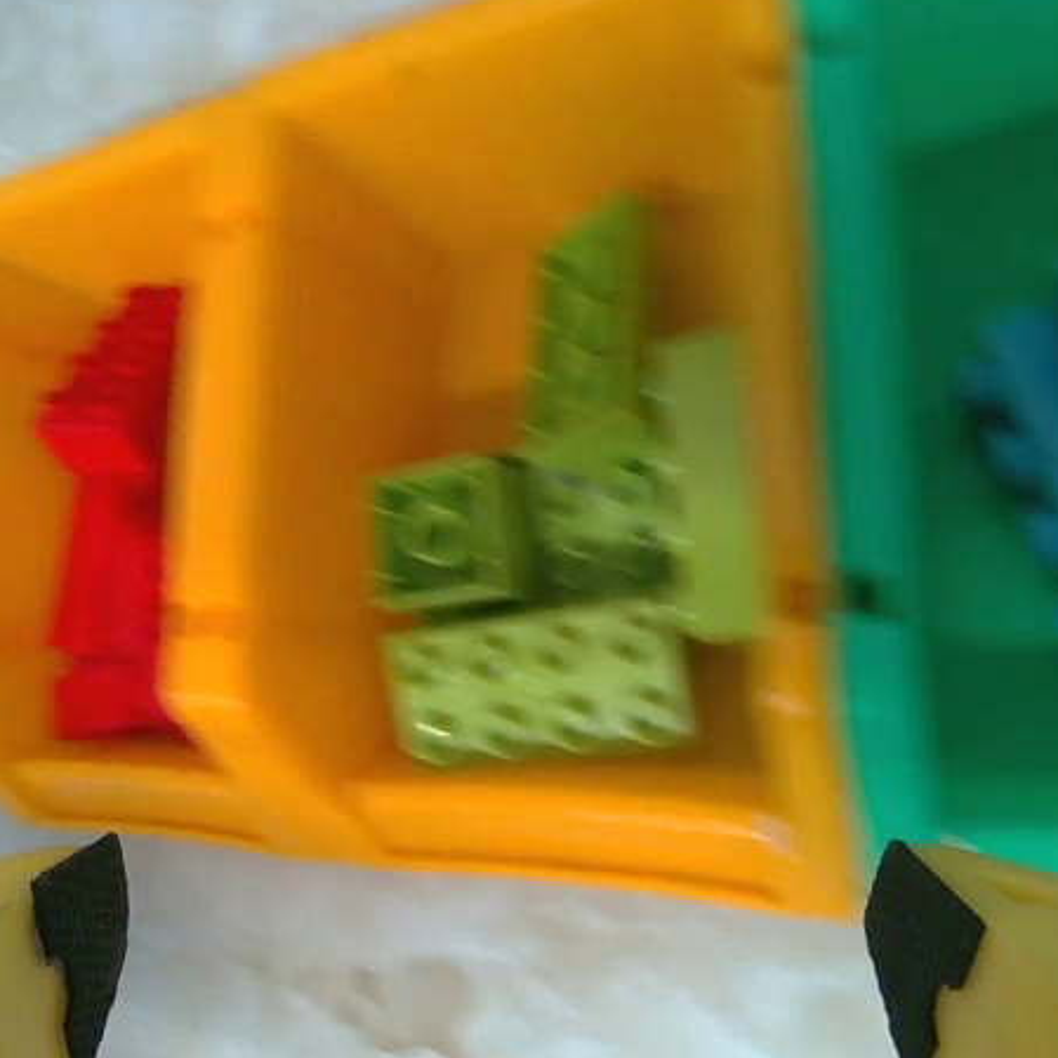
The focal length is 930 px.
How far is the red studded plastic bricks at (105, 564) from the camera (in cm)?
27.7
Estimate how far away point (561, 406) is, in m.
0.218
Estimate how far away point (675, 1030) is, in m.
0.212
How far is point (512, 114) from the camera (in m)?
0.205
